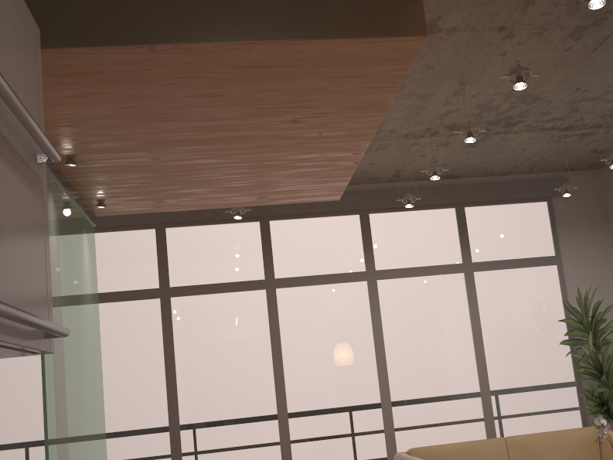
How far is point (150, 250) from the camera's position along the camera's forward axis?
21.9ft

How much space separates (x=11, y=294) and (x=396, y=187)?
20.0 ft

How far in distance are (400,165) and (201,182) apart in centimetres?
302

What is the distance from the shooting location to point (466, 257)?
699cm

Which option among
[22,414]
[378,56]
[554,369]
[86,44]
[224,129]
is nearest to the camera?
[86,44]

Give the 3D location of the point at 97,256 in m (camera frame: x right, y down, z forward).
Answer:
(-2.01, 0.26, 6.61)

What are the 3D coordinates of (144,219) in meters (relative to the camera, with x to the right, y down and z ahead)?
(-1.58, -0.09, 6.70)

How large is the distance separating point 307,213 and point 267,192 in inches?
104

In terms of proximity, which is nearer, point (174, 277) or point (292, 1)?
point (292, 1)

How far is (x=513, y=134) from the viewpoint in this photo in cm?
602

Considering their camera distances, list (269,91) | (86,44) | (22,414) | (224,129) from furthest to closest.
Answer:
(22,414)
(224,129)
(269,91)
(86,44)

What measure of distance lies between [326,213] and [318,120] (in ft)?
12.3

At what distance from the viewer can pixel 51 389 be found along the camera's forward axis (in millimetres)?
2982

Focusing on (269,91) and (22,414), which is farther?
(22,414)

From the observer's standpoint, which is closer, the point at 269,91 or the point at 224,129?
the point at 269,91

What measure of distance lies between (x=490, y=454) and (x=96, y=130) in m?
3.97

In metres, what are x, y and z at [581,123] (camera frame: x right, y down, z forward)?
(2.38, -0.92, 5.92)

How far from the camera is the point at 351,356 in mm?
6633

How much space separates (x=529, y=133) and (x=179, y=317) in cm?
364

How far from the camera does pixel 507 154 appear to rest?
258 inches

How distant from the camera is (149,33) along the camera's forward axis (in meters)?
2.43

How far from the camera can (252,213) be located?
683cm

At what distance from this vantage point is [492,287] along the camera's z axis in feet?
22.8
